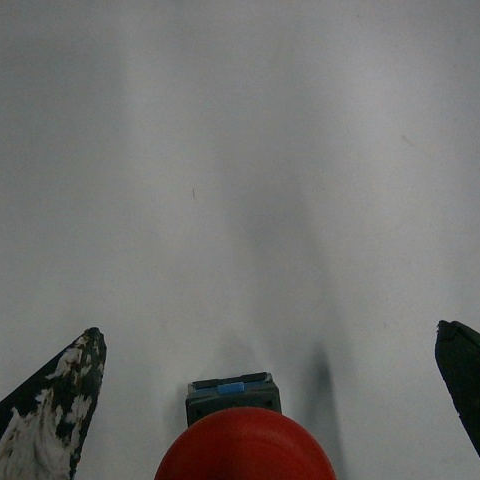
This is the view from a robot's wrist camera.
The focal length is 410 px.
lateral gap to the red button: left by 8 mm
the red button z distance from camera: 75 mm
